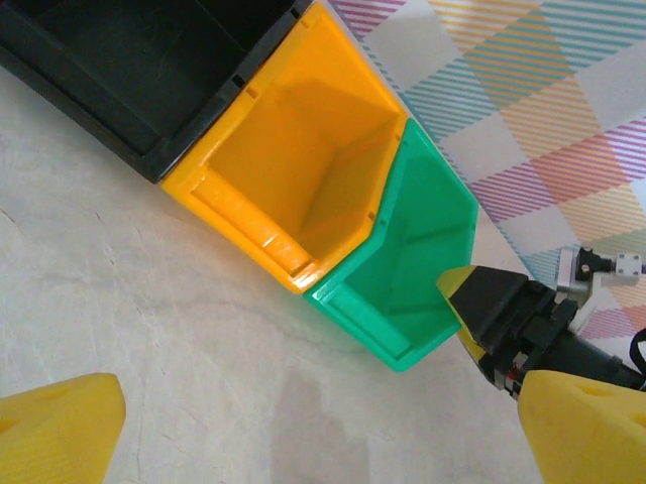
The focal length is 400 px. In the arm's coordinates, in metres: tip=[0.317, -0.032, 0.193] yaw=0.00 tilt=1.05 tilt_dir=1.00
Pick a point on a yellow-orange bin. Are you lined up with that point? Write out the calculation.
Yellow-orange bin: pixel (293, 151)
Where the gripper would land if lowered straight down: (98, 395)
Error right in the picture ≈ 0.122 m
Error up in the picture ≈ 0.202 m
Picture right, in the arm's axes = (cos(yaw), sin(yaw)) = (cos(0.00), sin(0.00)) = (1.000, 0.000)
Picture up, in the arm's axes = (-sin(yaw), cos(yaw)) = (0.000, 1.000)
Move = error right × picture right + error up × picture up = 0.122 × (1.000, 0.000) + 0.202 × (0.000, 1.000) = (0.122, 0.202) m
Goal = tip + move = (0.317, -0.032) + (0.122, 0.202) = (0.439, 0.170) m
Distance to move = √(0.122² + 0.202²) = 0.236 m
Lined up (within 0.02 m)? 0.236 ≥ 0.02, so no
